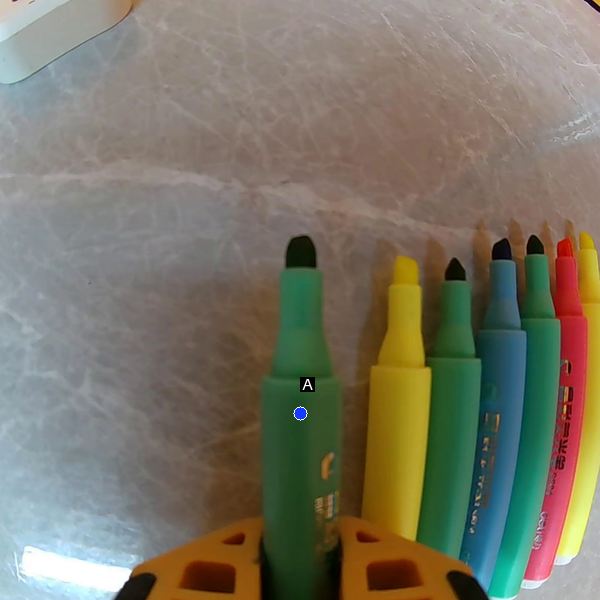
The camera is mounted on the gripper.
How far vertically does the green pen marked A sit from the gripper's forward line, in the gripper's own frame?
Up by 42 millimetres.
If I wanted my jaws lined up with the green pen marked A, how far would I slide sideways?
Left by 1 millimetre.
